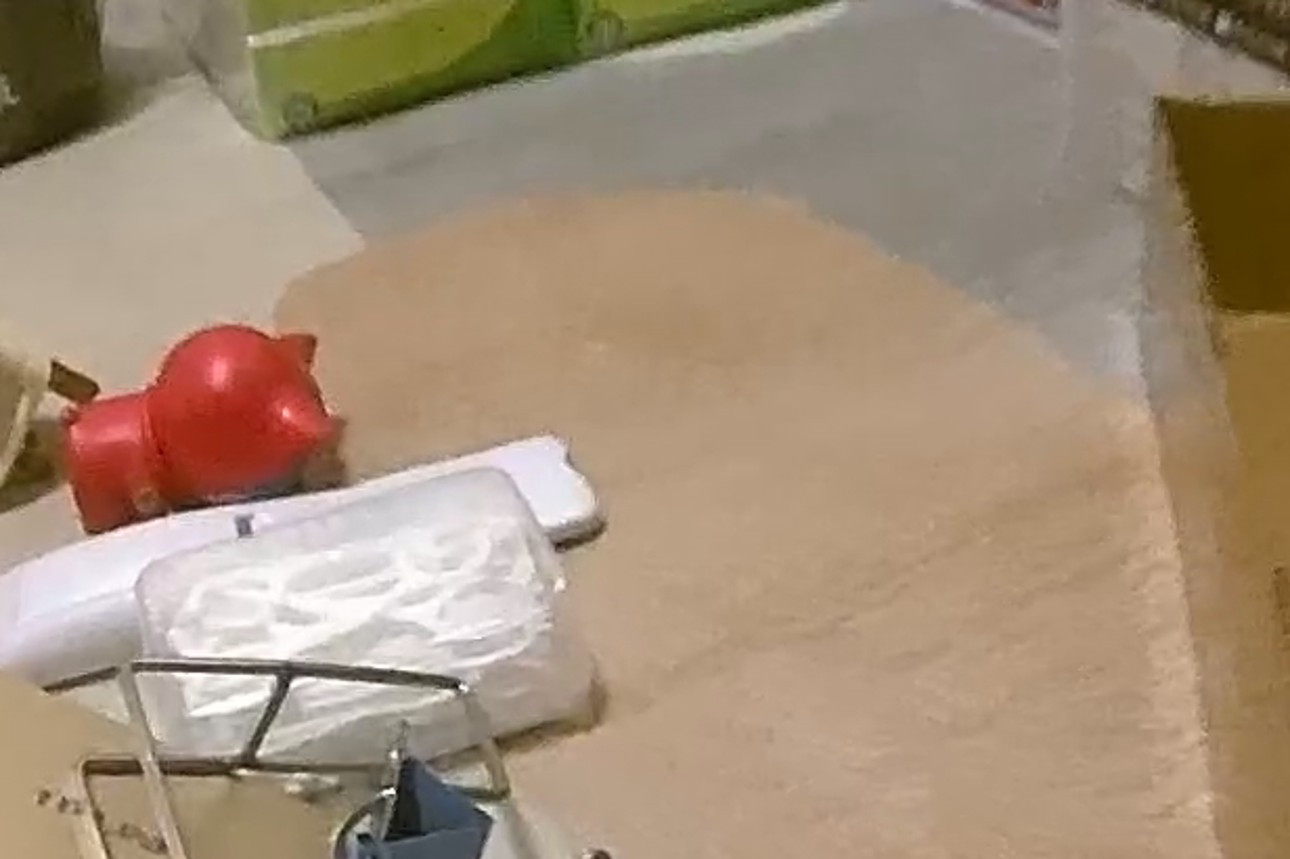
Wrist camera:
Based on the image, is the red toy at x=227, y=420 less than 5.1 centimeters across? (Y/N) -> Y
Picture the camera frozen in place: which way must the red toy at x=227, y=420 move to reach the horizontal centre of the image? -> right
